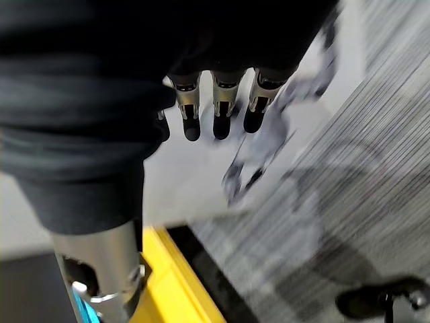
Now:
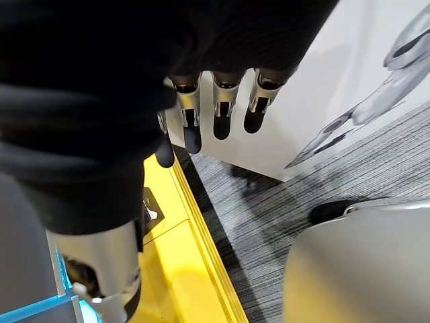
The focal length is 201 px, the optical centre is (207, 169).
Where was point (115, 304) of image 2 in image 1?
on the gripper
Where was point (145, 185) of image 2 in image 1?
hidden
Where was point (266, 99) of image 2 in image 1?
on the gripper
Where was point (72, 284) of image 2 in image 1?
on the gripper
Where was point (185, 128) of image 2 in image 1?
on the gripper
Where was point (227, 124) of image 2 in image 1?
on the gripper
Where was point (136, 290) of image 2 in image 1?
on the gripper
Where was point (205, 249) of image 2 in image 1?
[188, 294]
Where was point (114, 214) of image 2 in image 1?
on the gripper
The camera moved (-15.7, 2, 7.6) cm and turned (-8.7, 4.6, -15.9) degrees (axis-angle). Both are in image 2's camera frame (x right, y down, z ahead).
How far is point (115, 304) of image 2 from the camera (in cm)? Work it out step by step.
Same point in image 1: it moves with the camera, so can't triangulate
Estimated depth ≈ 7.5 cm
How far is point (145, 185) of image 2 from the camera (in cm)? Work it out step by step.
Same point in image 1: hidden, so can't triangulate
Estimated depth ≈ 53.5 cm
